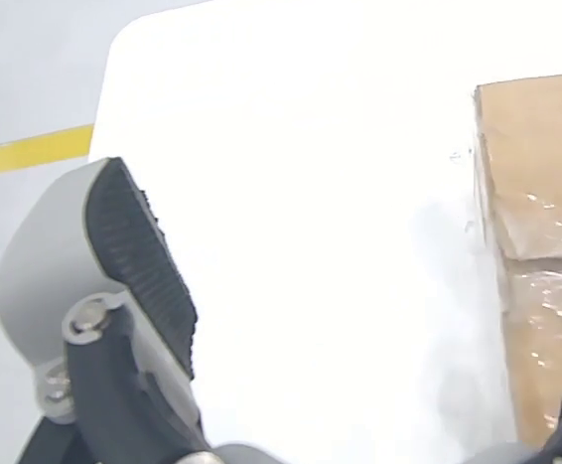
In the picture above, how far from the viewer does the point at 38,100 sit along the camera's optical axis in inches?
61.96

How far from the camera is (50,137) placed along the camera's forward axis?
59.14 inches

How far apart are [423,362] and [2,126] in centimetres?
159.8

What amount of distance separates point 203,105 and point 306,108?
124 mm

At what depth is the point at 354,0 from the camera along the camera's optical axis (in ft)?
1.738

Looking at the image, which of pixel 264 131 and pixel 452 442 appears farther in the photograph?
pixel 264 131

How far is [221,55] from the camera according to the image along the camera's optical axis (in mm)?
567

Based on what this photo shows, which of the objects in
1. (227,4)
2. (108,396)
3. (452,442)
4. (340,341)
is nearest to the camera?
(108,396)

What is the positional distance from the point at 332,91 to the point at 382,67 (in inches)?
2.42

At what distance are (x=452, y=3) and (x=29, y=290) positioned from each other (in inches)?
20.72

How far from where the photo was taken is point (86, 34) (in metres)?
1.616

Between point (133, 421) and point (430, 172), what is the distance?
400 mm

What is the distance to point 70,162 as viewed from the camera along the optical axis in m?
1.446

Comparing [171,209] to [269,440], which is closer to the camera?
[269,440]

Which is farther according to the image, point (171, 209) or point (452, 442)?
point (171, 209)

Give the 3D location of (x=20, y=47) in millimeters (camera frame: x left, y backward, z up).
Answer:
(879, -1698, 624)

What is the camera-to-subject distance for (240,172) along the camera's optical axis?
1.657 feet

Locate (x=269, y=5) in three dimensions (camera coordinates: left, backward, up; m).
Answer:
(0.017, -0.570, 0.278)

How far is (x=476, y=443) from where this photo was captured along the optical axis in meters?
0.357

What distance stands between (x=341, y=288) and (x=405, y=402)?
10.9 cm

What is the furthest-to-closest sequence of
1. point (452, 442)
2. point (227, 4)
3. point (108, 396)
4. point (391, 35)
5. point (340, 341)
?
point (227, 4) → point (391, 35) → point (340, 341) → point (452, 442) → point (108, 396)

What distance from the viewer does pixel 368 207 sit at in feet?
1.464

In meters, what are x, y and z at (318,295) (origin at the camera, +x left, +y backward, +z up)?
(-0.034, -0.437, -0.057)
